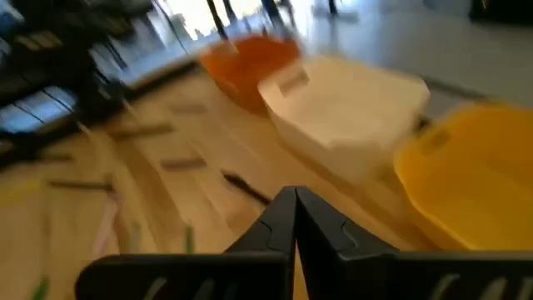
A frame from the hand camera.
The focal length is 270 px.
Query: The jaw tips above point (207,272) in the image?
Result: Yes
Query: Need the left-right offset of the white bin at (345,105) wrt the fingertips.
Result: Right by 10.9 centimeters
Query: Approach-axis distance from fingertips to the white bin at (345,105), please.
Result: Around 34.6 centimeters
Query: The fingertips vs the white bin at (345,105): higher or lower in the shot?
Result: Lower
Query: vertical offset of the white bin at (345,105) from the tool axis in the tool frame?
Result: Down by 3.1 centimeters
